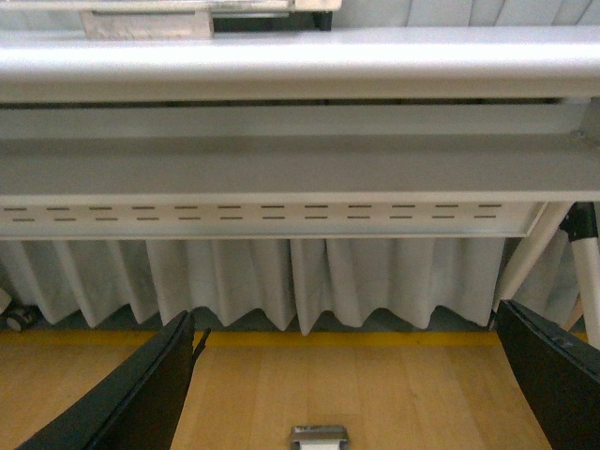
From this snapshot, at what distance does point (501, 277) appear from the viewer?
0.88m

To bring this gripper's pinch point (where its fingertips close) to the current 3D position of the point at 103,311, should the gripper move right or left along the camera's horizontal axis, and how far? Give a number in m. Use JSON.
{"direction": "left", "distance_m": 0.522}

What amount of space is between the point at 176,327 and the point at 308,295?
819mm

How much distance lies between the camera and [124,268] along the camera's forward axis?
3.012 ft

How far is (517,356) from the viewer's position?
9.1 cm

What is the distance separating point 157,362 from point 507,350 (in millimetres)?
85

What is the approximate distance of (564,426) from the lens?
78 millimetres

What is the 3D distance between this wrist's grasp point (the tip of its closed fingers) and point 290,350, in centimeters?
84.8

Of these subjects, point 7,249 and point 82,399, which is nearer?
point 82,399

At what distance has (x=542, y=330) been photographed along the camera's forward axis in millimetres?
83

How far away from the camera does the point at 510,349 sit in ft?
0.31

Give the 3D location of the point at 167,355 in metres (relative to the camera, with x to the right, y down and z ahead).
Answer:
(-0.030, 0.028, 0.083)

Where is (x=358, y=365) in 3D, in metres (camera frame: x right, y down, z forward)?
(0.136, 0.319, 0.876)

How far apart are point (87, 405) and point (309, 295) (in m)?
0.84

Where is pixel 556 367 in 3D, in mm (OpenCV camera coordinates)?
(54, 29, 79)

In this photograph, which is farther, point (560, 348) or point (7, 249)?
point (7, 249)

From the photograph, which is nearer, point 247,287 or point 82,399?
point 82,399

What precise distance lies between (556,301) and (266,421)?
755 millimetres

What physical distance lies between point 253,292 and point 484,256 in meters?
0.57

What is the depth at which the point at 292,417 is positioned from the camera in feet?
2.57

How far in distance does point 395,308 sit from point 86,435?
0.98 metres

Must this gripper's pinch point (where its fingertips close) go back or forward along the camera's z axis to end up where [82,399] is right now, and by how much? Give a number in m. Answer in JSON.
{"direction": "back", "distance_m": 0.031}

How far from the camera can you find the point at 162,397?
0.266 ft

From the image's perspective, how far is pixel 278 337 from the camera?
93.3cm

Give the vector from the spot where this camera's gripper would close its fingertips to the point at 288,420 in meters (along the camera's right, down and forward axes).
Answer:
(-0.034, 0.377, 0.676)
